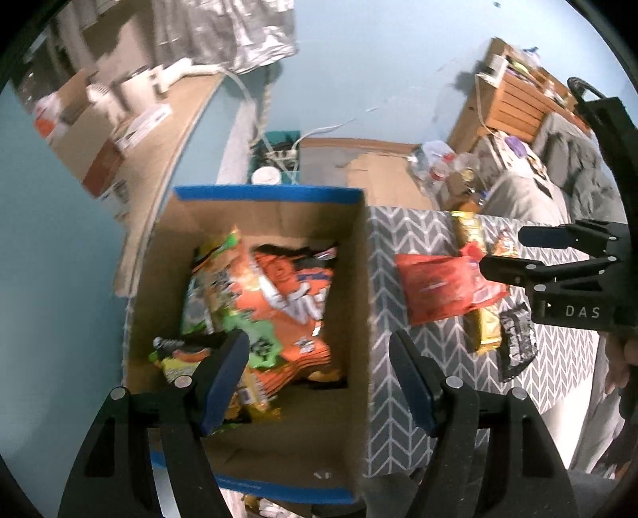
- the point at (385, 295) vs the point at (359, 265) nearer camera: The point at (359, 265)
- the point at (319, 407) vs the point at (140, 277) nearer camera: The point at (140, 277)
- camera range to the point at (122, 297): 278 mm
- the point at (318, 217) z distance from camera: 288 mm
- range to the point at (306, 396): 260 mm
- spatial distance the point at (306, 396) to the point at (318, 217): 214 mm
